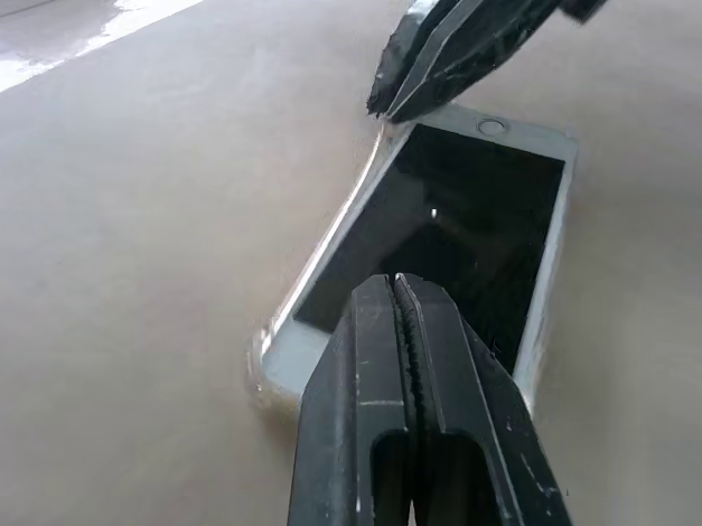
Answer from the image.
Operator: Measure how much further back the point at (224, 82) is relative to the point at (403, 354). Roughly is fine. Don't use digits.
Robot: eleven centimetres
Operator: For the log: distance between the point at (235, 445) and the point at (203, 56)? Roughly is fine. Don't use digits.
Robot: sixteen centimetres
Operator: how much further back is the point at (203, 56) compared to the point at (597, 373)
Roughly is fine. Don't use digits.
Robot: eight centimetres
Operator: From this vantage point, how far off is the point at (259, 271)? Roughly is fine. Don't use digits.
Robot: twelve centimetres
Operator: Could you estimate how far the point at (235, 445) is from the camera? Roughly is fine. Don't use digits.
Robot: nine centimetres
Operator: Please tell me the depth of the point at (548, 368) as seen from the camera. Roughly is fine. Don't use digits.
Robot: eleven centimetres
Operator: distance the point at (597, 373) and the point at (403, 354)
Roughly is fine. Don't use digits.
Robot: seven centimetres
